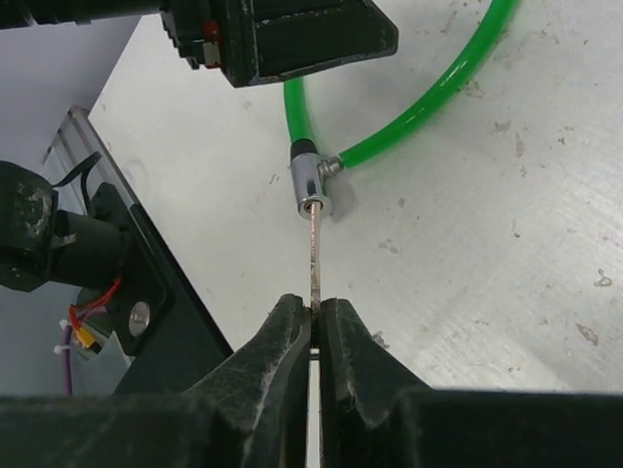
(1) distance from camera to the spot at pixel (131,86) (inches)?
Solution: 23.1 inches.
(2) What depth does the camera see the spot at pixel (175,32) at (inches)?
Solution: 8.3 inches.
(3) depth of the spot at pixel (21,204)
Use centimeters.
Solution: 38.8 centimeters.
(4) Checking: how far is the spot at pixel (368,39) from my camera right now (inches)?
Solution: 9.2 inches.
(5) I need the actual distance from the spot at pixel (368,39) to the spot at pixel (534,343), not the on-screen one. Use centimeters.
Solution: 15.7 centimeters.
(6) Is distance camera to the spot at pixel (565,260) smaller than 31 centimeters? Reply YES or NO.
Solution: YES.
